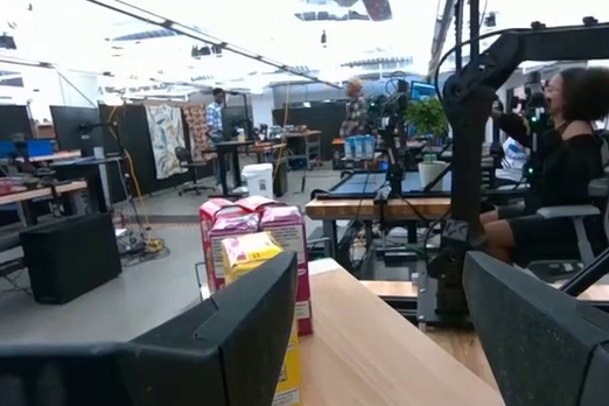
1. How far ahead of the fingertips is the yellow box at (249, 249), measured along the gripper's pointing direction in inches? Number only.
5.9
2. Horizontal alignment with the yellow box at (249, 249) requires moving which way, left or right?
left
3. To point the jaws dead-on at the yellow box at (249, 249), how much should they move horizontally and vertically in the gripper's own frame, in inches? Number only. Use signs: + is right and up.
(-3.3, -2.7)
